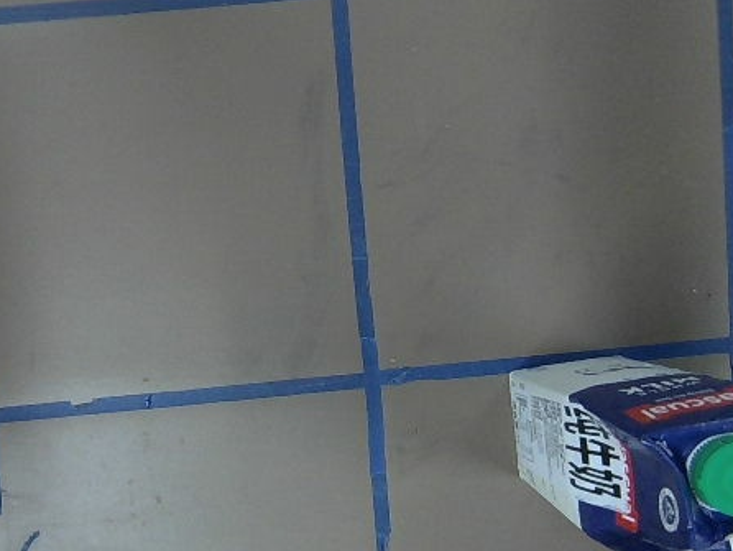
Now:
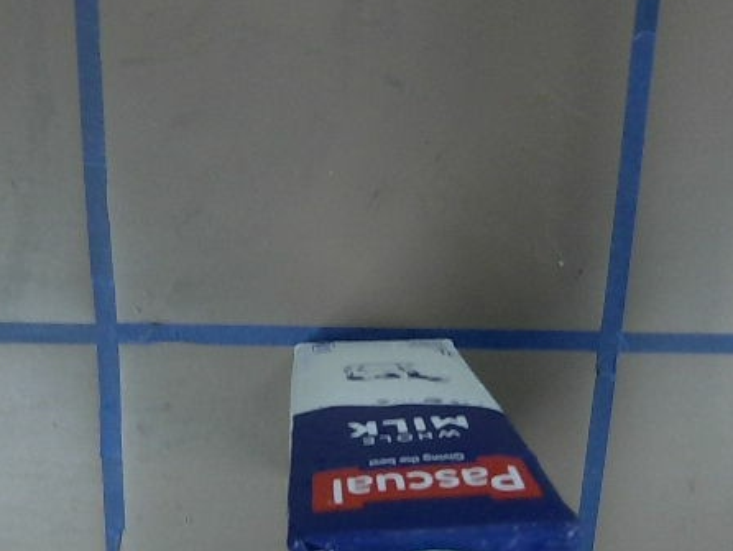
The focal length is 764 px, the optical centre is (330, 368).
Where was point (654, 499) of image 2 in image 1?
out of view
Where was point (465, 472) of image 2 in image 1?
[721, 395]
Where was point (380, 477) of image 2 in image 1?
[669, 405]
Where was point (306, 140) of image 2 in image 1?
[505, 226]
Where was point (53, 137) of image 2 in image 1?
[330, 243]
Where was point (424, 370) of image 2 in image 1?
[633, 365]
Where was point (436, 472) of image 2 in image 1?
[703, 398]
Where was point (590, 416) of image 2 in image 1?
hidden
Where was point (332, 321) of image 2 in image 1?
[535, 352]
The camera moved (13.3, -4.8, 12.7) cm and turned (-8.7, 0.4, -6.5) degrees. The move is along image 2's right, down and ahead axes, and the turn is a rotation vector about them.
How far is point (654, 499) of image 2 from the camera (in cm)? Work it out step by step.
Same point in image 1: out of view, so can't triangulate
Depth by eye ≈ 38.9 cm
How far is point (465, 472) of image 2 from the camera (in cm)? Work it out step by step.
Same point in image 1: (721, 395)
Lens distortion: small
With the camera's turn undone = (721, 395) rotated by (8.7, -0.4, 6.5) degrees = (716, 323)
Shift in x = 716 - 465 = 251 px
Pixels from centre = 716 - 330 = 386 px
Depth = (focal length * move right - pixels from centre * move ahead) / shift = (764 * 13.3 - 386 * 12.7) / 251 = (10161.2 - 4902.2) / 251 = 5259 / 251 = 21.0 cm
